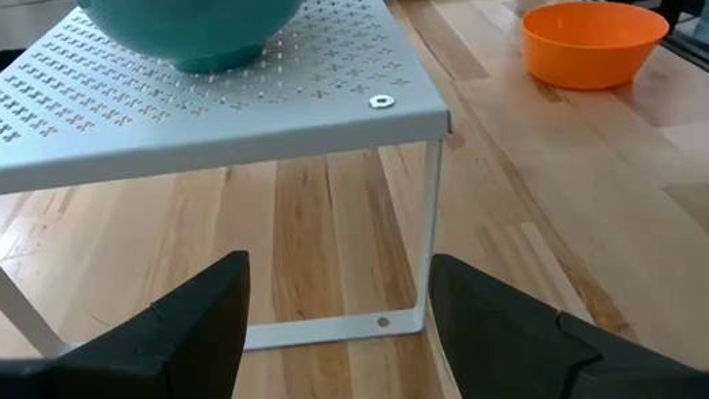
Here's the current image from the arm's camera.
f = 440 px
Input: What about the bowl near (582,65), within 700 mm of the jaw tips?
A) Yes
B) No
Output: A
